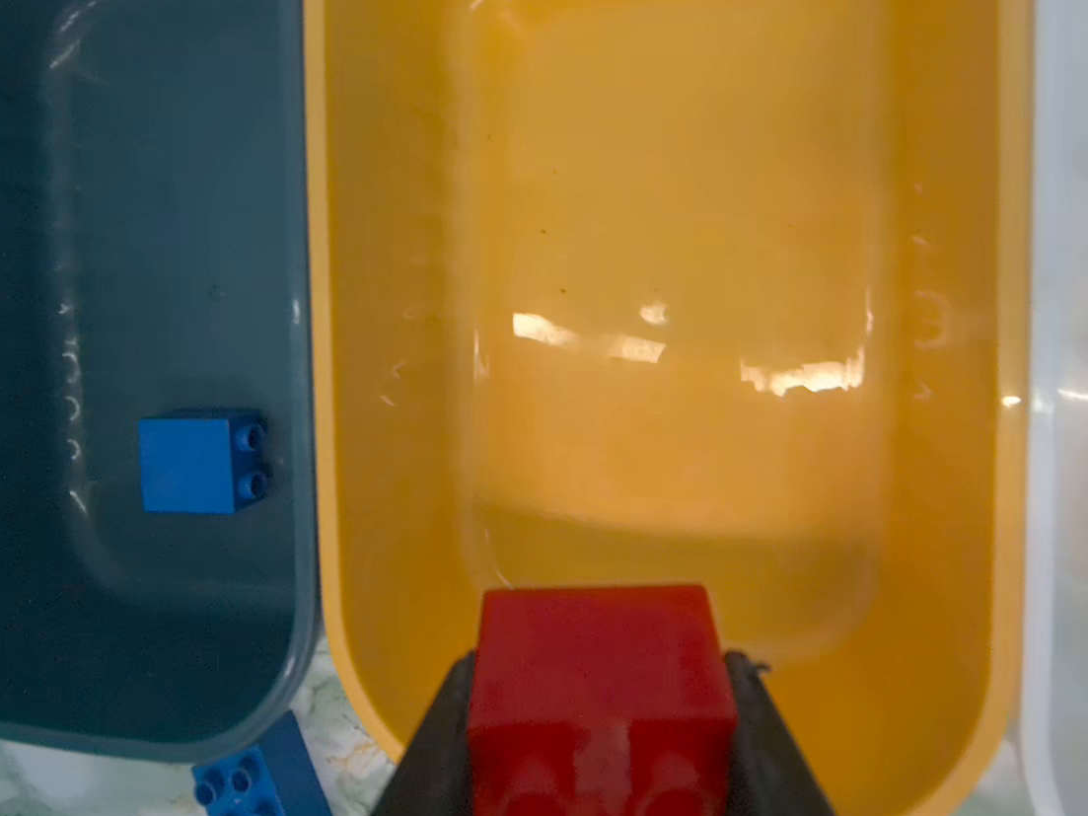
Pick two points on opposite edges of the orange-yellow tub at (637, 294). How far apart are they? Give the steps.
Actual size ≈ 16.0 cm
Edge pixels: (314, 294), (1025, 294)
Apparent size = 1025 - 314 = 711 px
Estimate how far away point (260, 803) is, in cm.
23.4
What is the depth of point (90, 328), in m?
0.255
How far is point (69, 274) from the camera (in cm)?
25.6
